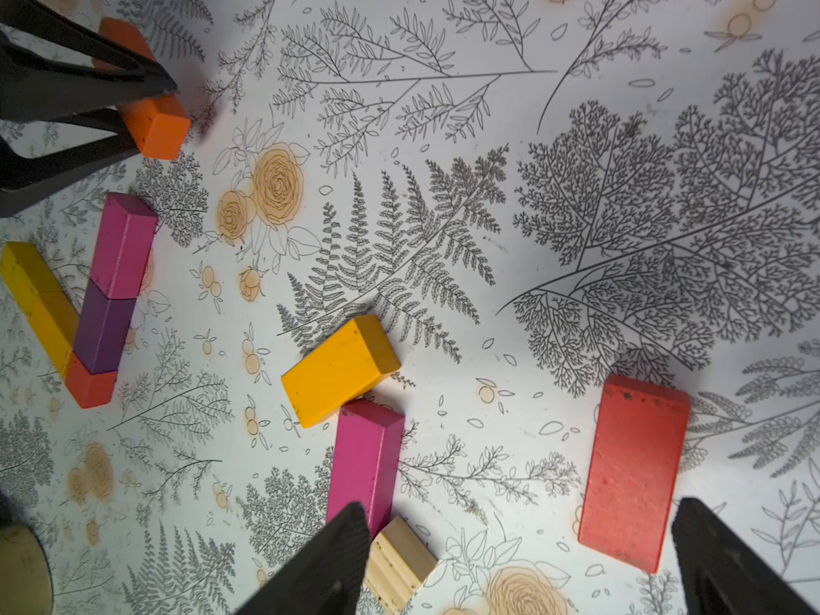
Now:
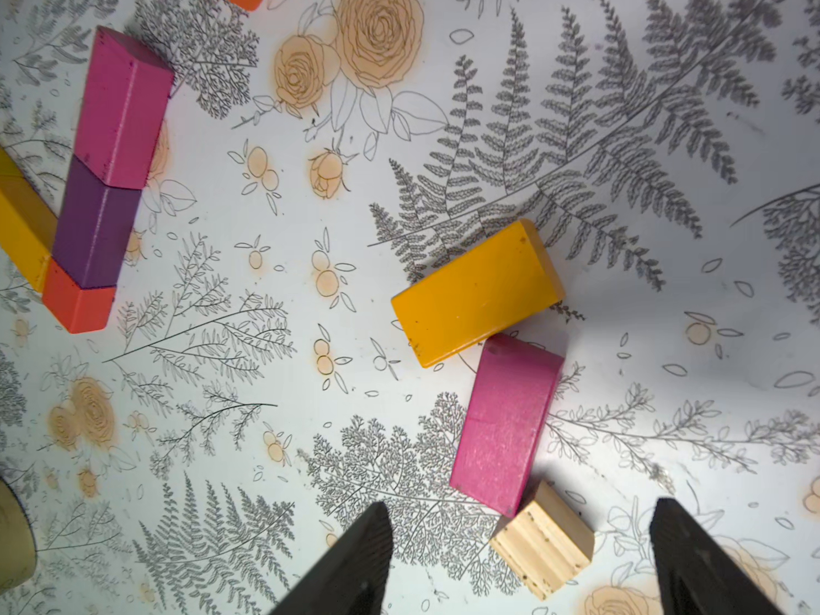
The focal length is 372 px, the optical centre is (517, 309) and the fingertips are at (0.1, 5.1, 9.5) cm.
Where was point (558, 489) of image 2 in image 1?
[410, 524]
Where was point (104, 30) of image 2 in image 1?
[111, 194]
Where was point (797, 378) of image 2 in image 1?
[553, 427]
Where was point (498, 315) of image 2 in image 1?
[348, 386]
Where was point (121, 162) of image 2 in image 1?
[118, 282]
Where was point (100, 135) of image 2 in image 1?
[106, 264]
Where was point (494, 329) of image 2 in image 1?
[347, 396]
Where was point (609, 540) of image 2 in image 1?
[449, 566]
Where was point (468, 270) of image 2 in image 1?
[325, 353]
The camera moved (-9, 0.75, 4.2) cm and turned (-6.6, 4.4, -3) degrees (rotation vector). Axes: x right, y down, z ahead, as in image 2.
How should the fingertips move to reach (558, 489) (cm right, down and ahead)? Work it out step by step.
Same point in image 1: (410, 524)
Lens distortion: small
Without the rotation = (410, 524) rotated by (6.6, -4.4, 3) degrees = (376, 469)
Parallax in x = 376 - 558 = -182 px
Pixels from centre = 376 - 517 = -141 px
Depth = (focal length × move right - pixels from centre × move ahead) / parallax = (372 × (-9) - (-141) × 4.2) / (-182) = (-3348 - (-592.2)) / (-182) = -2755.8 / (-182) = 15.1 cm
Right of the camera ≈ 1.6 cm
Down from the camera ≈ 6.9 cm
From the fingertips = (right, down, depth) - fingertips = (1.6, 6.9, 15.1) - (0.1, 5.1, 9.5) = (1.5, 1.8, 5.6) cm
If I closed now, would that point be between the fingertips? no
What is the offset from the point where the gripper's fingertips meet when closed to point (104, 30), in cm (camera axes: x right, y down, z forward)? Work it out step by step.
Same point in image 1: (111, 194)
Lens distortion: small, but non-square pixels can throw off triangulation
Estimated depth ≈ 16.5 cm
Right of the camera ≈ -18.4 cm
Down from the camera ≈ -11.6 cm
From the fingertips = (right, down, depth) - fingertips = (-18.4, -11.6, 16.5) - (0.1, 5.1, 9.5) = (-18.5, -16.7, 7.0) cm
If I closed now, would that point be between the fingertips? no
